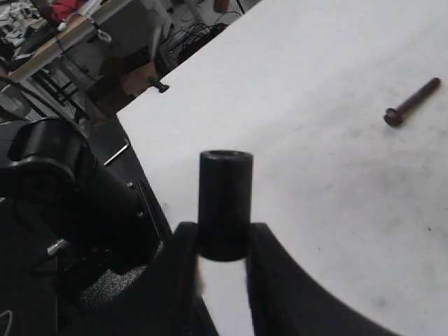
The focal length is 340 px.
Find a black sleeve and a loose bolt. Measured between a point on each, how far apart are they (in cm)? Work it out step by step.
Black sleeve: at (226, 199), depth ≈ 10.9 cm
Loose bolt: at (413, 101), depth ≈ 36.2 cm
Offset in the image plane ≈ 20.9 cm
Depth offset = 36.2 − 10.9 = 25.3 cm
Straight-line distance = √(offset in the image plane² + depth offset²) = √(20.9² + 25.3²) = 32.8 cm
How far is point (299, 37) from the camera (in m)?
0.576
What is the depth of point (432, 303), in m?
0.247
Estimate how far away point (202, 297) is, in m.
0.339
